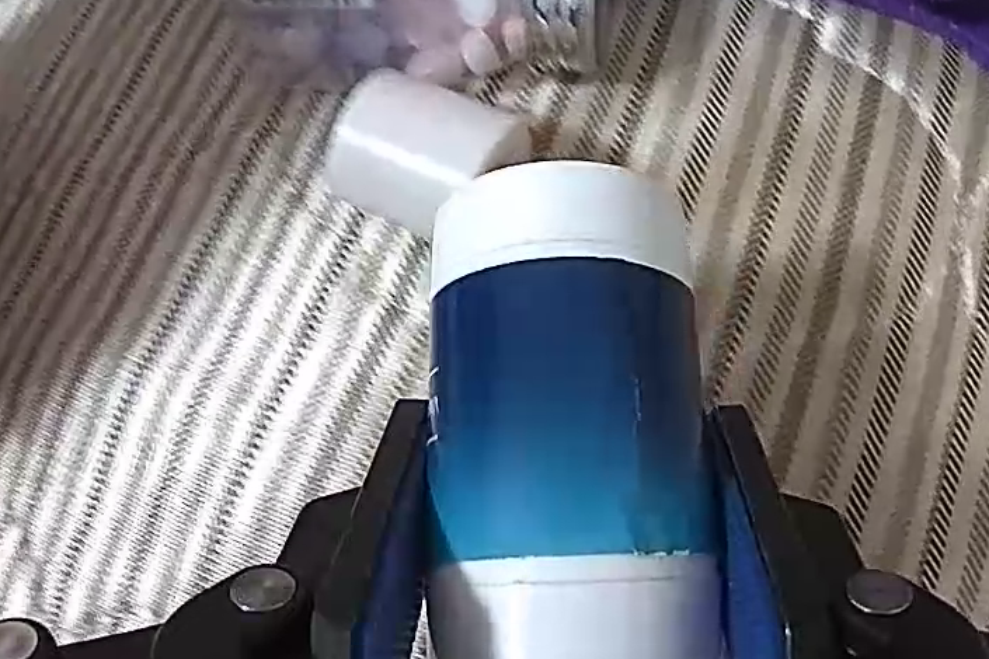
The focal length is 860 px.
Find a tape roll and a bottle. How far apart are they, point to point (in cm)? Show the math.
Tape roll: pixel (421, 142), depth ≈ 15.3 cm
Bottle: pixel (568, 447), depth ≈ 9.2 cm
Gap across the image ≈ 4.6 cm
Depth gap = 15.3 − 9.2 = 6.1 cm
Straight-line distance = √(gap across the image² + depth gap²) = √(4.6² + 6.1²) = 7.6 cm
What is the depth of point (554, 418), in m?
0.094
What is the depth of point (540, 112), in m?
0.184
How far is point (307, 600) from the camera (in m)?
0.076
